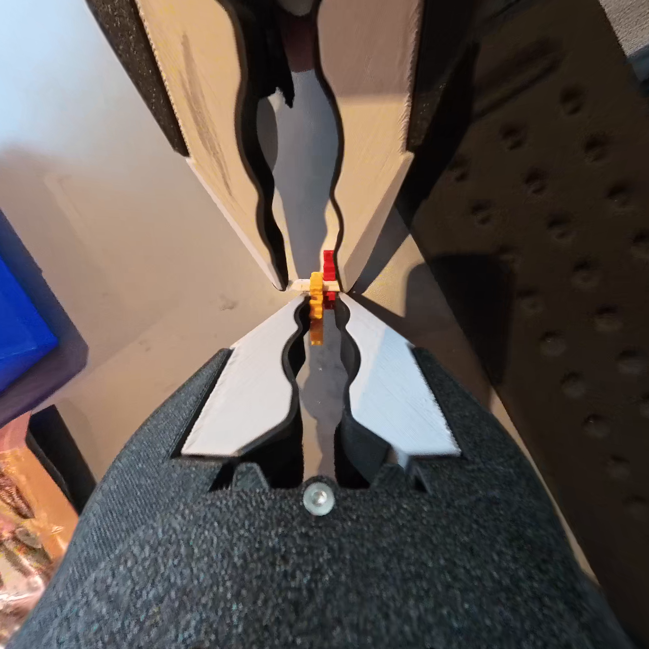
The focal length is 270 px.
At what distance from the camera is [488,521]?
0.168 ft

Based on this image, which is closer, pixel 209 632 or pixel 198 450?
pixel 209 632

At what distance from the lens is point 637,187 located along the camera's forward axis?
109 millimetres

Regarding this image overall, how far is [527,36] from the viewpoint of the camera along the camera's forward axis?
4.30 inches

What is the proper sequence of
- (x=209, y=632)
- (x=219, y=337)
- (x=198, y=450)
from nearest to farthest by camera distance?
(x=209, y=632), (x=198, y=450), (x=219, y=337)

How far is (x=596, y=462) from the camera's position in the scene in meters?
0.126

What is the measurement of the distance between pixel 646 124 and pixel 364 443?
16.2cm

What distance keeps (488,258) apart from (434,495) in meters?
0.108

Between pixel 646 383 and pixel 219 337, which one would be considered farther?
pixel 219 337

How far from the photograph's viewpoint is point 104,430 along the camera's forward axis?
215mm

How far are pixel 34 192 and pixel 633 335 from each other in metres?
0.358

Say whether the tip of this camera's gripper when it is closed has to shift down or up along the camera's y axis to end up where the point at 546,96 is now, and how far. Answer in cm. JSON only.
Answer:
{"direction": "up", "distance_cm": 7.7}

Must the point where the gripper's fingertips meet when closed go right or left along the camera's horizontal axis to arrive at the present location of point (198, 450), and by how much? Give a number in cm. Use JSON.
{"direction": "left", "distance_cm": 3.0}

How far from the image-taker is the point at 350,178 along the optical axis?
0.289 feet

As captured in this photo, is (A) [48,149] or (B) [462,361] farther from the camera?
(A) [48,149]

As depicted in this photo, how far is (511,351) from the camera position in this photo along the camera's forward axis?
0.421 ft

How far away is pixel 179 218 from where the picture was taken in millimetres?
173

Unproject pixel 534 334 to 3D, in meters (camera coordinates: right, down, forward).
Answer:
(0.096, 0.005, 0.124)

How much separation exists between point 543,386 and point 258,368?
130mm

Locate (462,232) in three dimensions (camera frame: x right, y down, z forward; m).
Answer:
(0.063, -0.042, 0.125)

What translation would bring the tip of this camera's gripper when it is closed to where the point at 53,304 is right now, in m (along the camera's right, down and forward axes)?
(-0.204, 0.000, 0.053)

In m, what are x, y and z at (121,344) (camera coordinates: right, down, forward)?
(-0.147, 0.014, 0.198)

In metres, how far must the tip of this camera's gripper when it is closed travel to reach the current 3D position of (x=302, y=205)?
0.055

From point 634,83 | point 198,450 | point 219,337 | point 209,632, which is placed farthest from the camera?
point 219,337

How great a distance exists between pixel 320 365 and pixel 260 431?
0.103 metres

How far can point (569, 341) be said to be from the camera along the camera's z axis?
12.2cm

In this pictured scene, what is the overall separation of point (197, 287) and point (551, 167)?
193mm
